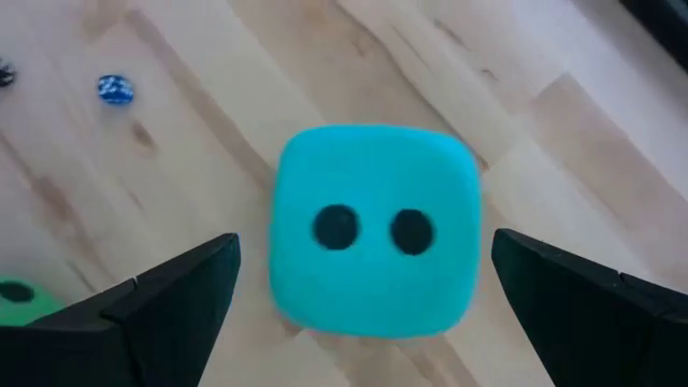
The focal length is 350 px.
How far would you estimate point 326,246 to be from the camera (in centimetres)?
13.0

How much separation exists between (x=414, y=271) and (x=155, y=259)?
0.162 metres

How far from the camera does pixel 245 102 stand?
8.48 inches

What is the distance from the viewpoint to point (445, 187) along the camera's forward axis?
13.1 cm

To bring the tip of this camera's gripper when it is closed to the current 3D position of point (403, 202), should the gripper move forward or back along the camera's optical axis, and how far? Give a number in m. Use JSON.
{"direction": "forward", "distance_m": 0.021}

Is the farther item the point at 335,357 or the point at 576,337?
the point at 335,357

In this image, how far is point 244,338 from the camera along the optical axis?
207mm

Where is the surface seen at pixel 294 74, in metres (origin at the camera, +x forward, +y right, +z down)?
(0.216, -0.030, -0.072)

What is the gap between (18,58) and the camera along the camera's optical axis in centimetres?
22.1

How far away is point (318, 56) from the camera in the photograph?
21.6 centimetres

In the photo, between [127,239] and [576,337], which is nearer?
[576,337]

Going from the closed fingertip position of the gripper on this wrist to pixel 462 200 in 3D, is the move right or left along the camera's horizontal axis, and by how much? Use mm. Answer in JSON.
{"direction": "right", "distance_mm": 34}

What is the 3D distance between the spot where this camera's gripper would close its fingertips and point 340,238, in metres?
0.023

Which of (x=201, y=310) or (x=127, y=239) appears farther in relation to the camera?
(x=127, y=239)

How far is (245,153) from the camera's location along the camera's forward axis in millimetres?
213

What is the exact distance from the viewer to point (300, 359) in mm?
205

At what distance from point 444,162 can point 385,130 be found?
0.083 feet

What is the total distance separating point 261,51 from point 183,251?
132mm

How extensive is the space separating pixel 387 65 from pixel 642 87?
0.154 m

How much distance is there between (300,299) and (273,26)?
0.170m

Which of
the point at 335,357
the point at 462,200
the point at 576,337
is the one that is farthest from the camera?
the point at 335,357

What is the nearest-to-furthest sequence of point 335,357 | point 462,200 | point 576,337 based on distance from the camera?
point 576,337
point 462,200
point 335,357

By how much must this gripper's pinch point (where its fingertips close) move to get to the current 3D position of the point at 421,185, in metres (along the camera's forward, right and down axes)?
(0.022, 0.019, -0.021)

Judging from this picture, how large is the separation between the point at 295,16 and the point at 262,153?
0.289ft

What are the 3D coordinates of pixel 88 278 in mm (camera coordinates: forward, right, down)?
(211, -154, 53)

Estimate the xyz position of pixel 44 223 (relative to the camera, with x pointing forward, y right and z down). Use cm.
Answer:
(21.4, -18.3, 2.0)

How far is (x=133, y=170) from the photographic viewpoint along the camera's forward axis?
0.214 meters
